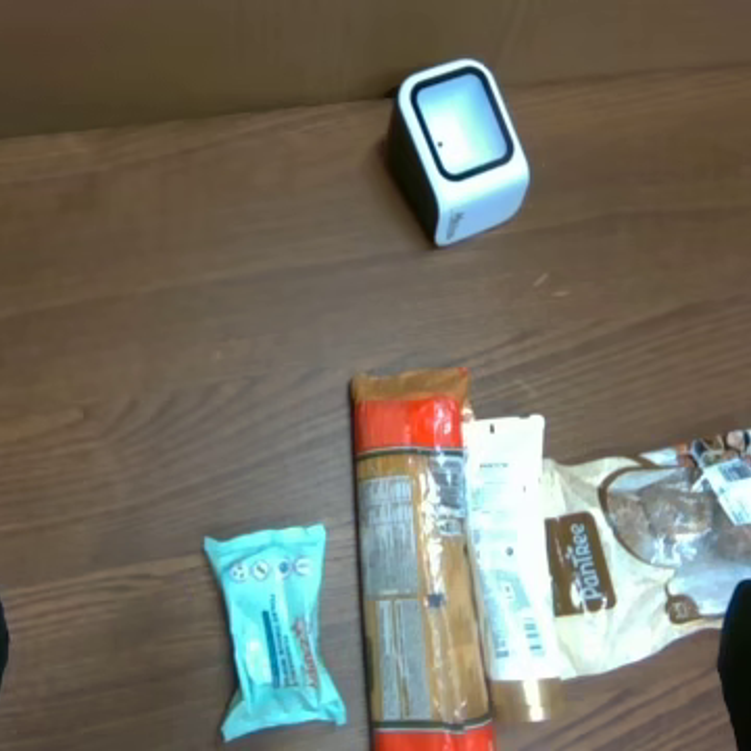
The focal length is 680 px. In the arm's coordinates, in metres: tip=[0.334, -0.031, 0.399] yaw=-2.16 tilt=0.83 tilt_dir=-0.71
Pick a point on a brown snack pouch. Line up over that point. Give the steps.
Brown snack pouch: pixel (422, 626)
Spot straight below the gripper: (274, 628)
Error right in the image ≈ 0.098 m
Error up in the image ≈ 0.002 m
Image right, in the arm's axes = (cos(yaw), sin(yaw)) = (cos(-2.16), sin(-2.16)) = (-0.556, -0.831)
Image up, in the arm's axes = (-sin(yaw), cos(yaw)) = (0.831, -0.556)
Move = error right · image right + error up · image up = 0.098 · (-0.556, -0.831) + 0.002 · (0.831, -0.556) = (-0.053, -0.083) m
Goal = tip + move = (0.334, -0.031) + (-0.053, -0.083) = (0.281, -0.114) m
Length of the move = √((-0.053)² + (-0.083)²) = 0.098 m
Lined up before the move (within 0.02 m)? 0.098 ≥ 0.02, so no
